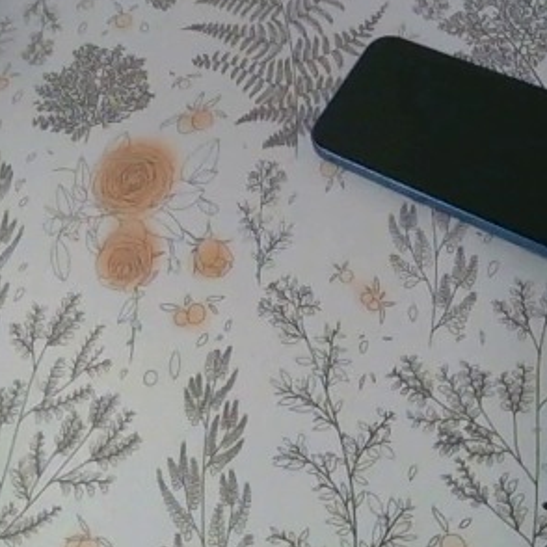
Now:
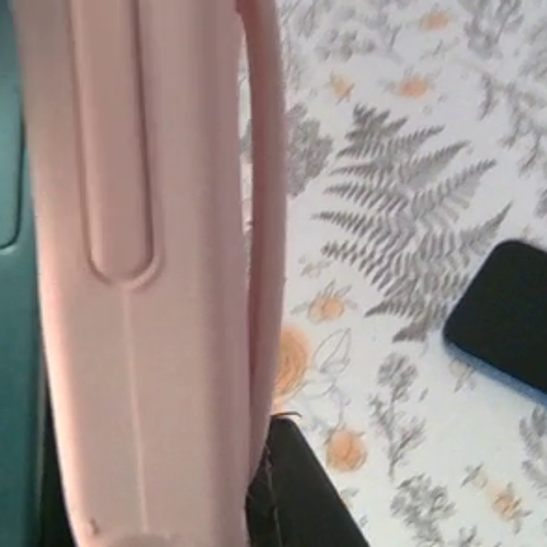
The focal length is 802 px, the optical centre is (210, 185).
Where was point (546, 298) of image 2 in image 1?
[417, 93]
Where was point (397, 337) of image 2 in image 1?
[267, 144]
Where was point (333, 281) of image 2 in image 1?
[203, 92]
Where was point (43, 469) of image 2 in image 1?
moved
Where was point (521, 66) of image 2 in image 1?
out of view
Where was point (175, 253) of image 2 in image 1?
moved
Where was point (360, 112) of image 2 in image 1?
out of view
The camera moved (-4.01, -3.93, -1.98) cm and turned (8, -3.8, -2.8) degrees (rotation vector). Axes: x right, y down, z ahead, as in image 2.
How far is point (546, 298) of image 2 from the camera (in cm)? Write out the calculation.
Same point in image 1: (417, 93)
Lens distortion: small
Without the rotation = (417, 93) rotated by (-8, 3.8, 2.8) degrees = (475, 216)
Parallax in y = 216 − 298 = -82 px
Pixels from centre = 216 − 185 = 31 px
Depth = (focal length × move down − pixels from centre × move ahead) / parallax = (802 × (-3.93) − 31 × (-1.98)) / (-82) = (-3151.86 − (-61.38)) / (-82) = -3090.48 / (-82) = 37.7 cm
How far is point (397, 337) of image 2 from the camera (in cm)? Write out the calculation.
Same point in image 1: (267, 144)
Lens distortion: small
Without the rotation = (267, 144) rotated by (-8, 3.8, 2.8) degrees = (320, 260)
Parallax in x = 320 − 397 = -77 px
Pixels from centre = 320 − 210 = 110 px
Depth = (focal length × move right − pixels from centre × move ahead) / parallax = (802 × (-4.01) − 110 × (-1.98)) / (-77) = (-3216.02 − (-217.8)) / (-77) = -2998.22 / (-77) = 38.9 cm
